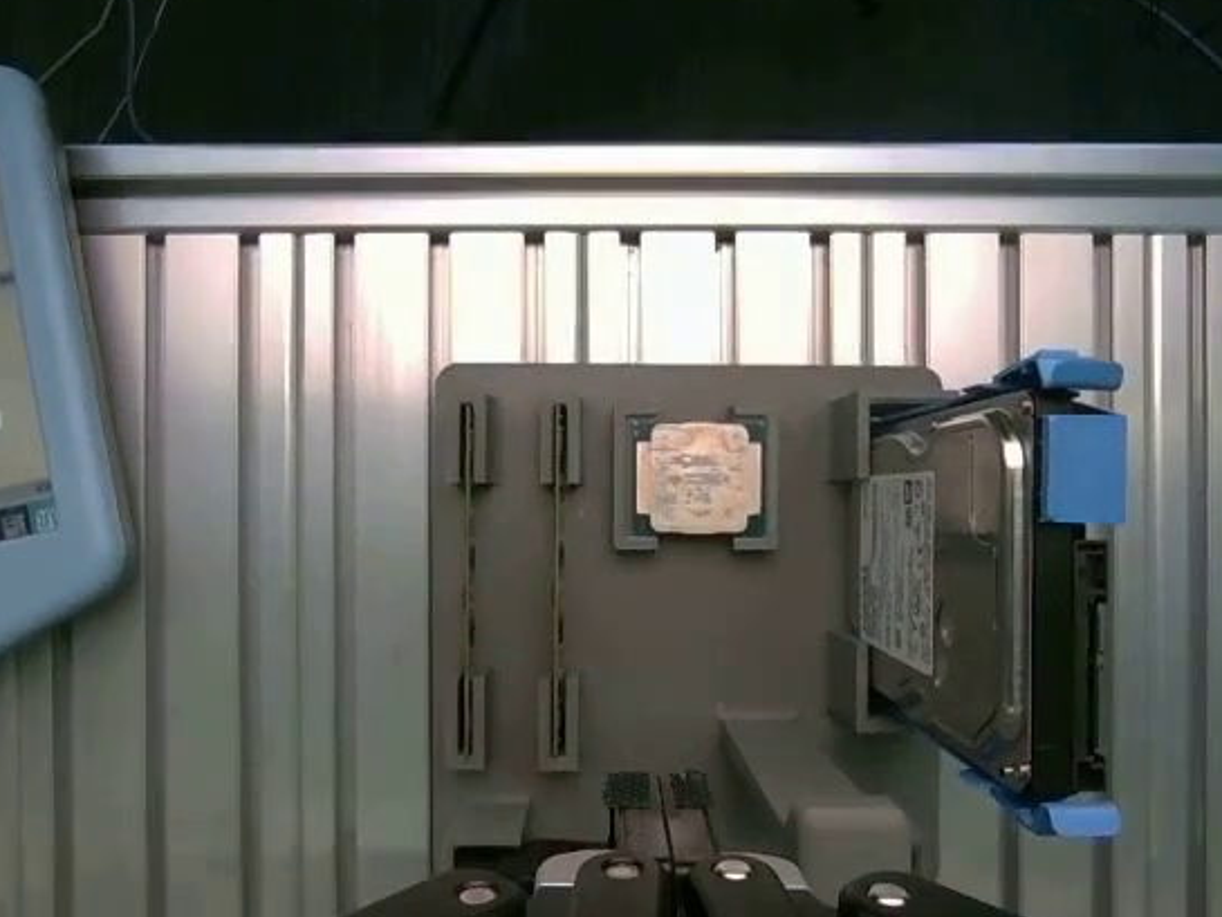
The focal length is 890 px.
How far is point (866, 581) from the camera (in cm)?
32.8
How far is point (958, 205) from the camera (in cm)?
36.9
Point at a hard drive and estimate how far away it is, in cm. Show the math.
Pixel: (983, 588)
Opposite edges: (982, 395), (982, 772)
Span in pixels = 772 - 395 = 377 px
Actual span ≈ 10.2 cm
Depth = focal length × actual span / span in pixels = 890 × 10.2 / 377 = 24.1 cm
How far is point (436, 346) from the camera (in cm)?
37.1
